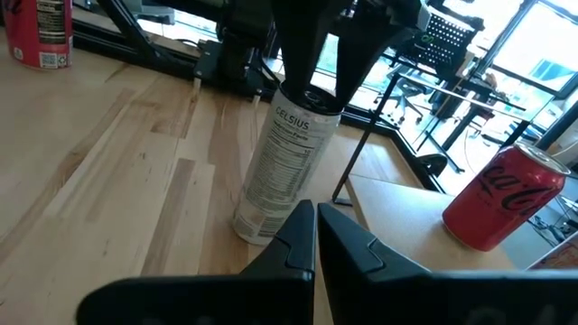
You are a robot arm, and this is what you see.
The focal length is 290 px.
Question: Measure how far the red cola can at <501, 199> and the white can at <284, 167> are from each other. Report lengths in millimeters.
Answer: 232

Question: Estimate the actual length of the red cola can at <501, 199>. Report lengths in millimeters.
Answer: 127

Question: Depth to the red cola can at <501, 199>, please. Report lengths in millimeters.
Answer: 298

